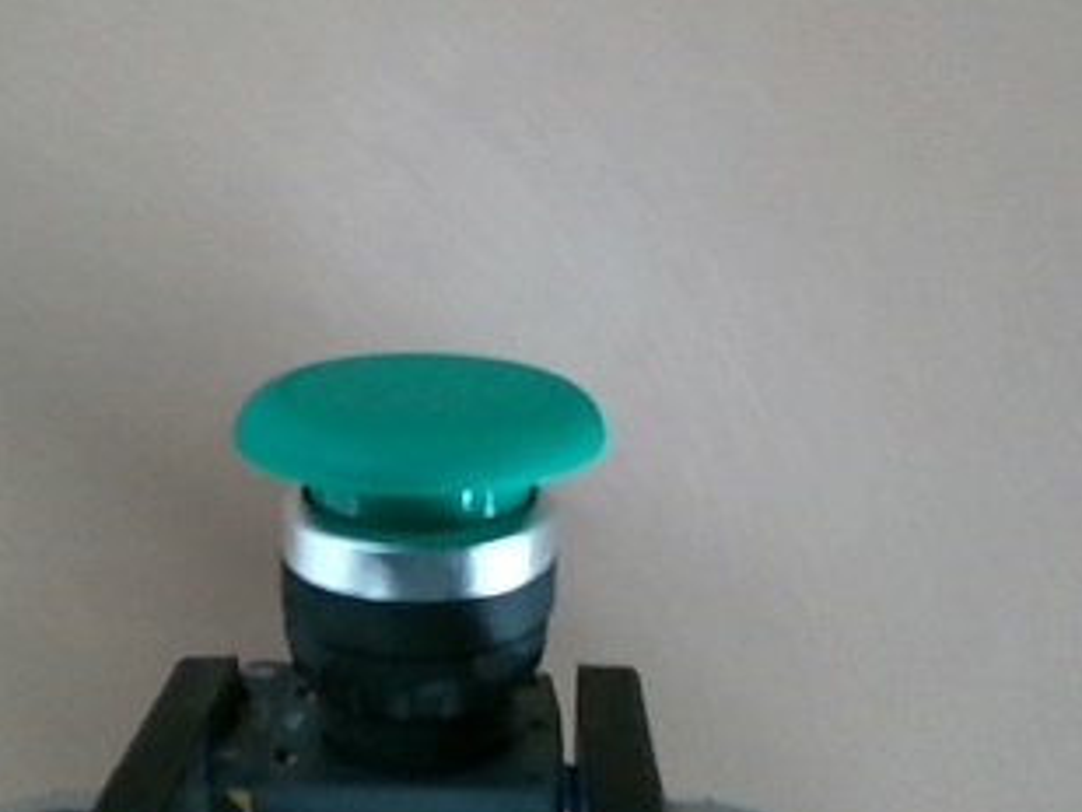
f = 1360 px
Relative to the camera, the green button @ (x=397, y=439) sits at a depth of 136mm.
The length of the green button @ (x=397, y=439) is about 38mm.
